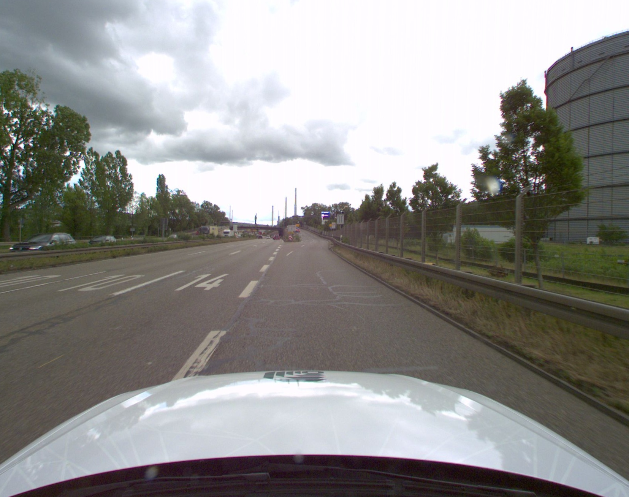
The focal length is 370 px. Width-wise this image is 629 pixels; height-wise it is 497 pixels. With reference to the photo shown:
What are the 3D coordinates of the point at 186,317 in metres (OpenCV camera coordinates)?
(-2.31, 1.21, 6.51)

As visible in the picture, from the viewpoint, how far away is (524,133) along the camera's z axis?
35.4ft

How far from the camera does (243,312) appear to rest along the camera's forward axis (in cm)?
689

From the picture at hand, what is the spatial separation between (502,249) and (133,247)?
2641 centimetres

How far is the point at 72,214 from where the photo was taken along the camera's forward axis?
212 feet

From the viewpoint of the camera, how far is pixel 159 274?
44.8 feet

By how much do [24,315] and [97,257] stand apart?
1637 centimetres

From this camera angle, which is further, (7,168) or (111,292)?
(7,168)

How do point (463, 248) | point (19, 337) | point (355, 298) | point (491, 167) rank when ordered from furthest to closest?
point (491, 167)
point (463, 248)
point (355, 298)
point (19, 337)

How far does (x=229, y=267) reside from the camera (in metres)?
16.4

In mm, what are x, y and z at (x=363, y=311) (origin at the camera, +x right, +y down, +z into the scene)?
(899, 1161, 7048)

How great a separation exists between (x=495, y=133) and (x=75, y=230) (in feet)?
239

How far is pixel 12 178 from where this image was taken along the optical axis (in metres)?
47.5

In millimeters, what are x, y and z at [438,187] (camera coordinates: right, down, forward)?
(6015, -2964, 18442)

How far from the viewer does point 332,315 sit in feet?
22.0

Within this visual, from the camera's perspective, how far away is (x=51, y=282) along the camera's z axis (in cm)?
1131

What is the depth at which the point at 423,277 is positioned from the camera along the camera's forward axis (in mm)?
9876

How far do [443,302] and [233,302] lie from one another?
4.21 metres

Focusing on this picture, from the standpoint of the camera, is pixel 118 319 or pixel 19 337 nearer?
pixel 19 337

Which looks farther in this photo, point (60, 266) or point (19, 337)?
point (60, 266)

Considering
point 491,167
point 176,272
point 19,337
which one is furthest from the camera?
point 176,272

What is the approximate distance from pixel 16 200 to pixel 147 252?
1343 inches

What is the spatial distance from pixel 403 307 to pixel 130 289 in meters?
7.10
